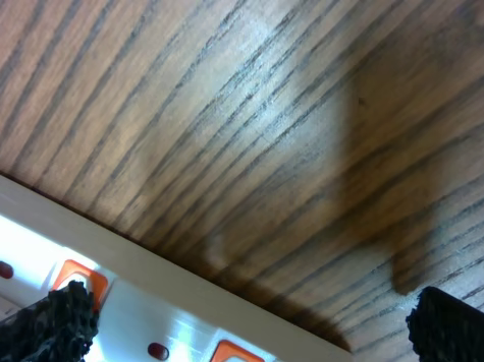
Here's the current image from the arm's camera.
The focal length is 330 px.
- Wrist image vertical direction from the gripper's centerline for the white elongated power strip at (3, 227): Up.
- end effector lateral offset to the white elongated power strip at (3, 227): 3 in to the left.
- estimated depth of the white elongated power strip at (3, 227): 4 in.
